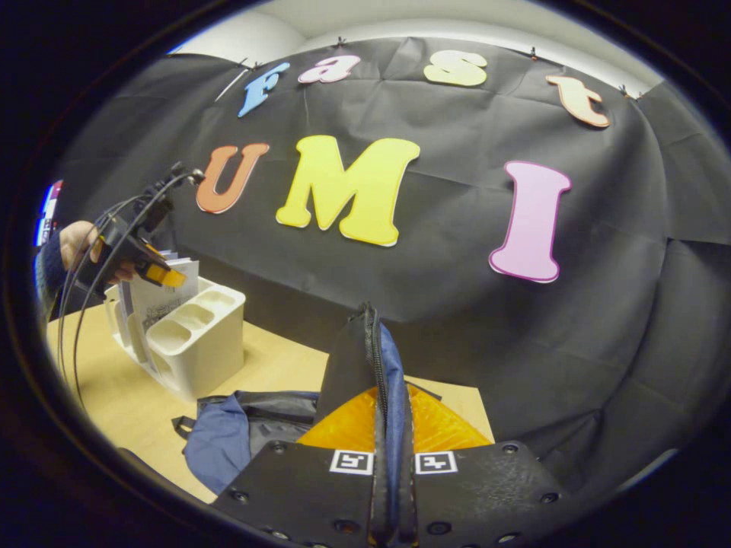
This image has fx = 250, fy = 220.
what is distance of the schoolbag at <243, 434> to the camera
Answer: approx. 0.276 metres
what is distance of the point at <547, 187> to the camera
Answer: approx. 0.407 metres
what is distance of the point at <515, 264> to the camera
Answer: approx. 0.445 metres
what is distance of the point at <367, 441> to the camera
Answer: approx. 0.075 metres
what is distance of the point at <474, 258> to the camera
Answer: approx. 0.488 metres
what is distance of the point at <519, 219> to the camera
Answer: approx. 0.437 metres
